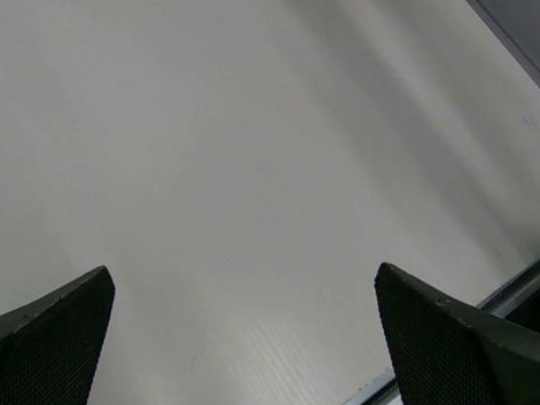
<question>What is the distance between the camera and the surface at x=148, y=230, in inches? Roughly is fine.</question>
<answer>14 inches</answer>
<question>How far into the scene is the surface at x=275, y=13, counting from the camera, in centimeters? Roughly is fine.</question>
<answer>52 centimeters</answer>
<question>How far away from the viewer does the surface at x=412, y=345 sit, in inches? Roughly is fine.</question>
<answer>5 inches</answer>
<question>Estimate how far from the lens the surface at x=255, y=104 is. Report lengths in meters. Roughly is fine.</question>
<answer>0.45 meters</answer>
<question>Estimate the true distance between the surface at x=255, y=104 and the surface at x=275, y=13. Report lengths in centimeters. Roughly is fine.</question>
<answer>14 centimeters</answer>
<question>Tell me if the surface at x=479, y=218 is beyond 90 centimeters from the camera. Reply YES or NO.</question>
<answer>NO</answer>
